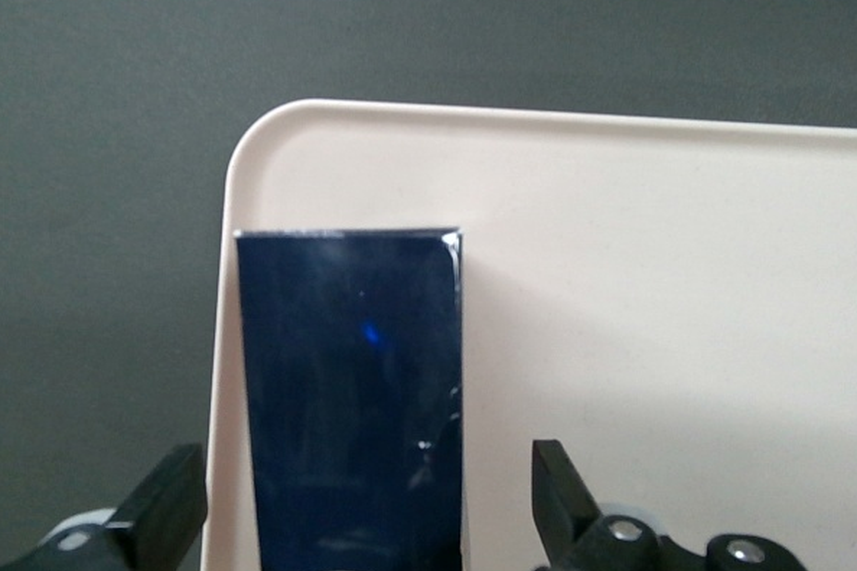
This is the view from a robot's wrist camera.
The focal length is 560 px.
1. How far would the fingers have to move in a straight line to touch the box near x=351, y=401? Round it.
Distance is 2 centimetres.
